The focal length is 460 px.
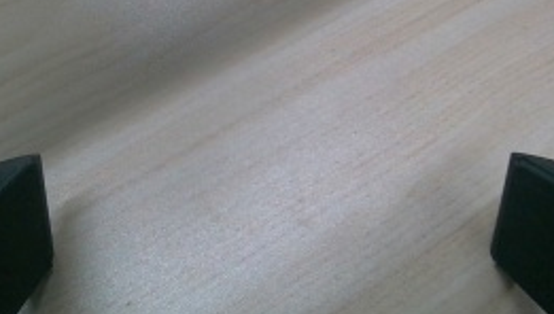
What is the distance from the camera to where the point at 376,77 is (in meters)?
0.13

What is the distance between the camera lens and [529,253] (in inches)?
3.42

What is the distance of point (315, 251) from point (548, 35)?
10.0 centimetres

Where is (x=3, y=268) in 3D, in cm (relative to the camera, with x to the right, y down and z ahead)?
(-4.3, 1.8, 6.9)

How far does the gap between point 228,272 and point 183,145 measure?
34 mm

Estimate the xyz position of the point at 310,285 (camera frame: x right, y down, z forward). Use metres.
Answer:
(0.007, 0.028, 0.104)

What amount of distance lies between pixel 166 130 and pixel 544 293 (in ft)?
0.28

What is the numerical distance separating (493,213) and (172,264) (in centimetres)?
7.7

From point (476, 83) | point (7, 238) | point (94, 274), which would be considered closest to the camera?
point (7, 238)

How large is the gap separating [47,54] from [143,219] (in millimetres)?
59

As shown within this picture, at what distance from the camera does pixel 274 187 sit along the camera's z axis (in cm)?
11.3

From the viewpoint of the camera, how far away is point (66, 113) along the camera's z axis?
0.12 metres

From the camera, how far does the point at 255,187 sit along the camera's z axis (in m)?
0.11

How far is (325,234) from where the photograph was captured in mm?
109

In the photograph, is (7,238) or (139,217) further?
(139,217)

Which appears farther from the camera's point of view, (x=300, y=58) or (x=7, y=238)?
(x=300, y=58)

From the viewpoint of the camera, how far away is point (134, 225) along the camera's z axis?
0.346 feet

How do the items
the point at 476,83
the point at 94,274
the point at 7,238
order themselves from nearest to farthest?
1. the point at 7,238
2. the point at 94,274
3. the point at 476,83

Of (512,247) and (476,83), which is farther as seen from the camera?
(476,83)

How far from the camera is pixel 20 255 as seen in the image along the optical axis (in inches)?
2.88

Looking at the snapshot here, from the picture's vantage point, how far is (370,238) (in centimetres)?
11.0

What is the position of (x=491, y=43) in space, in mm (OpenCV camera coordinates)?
(62, -33, 141)
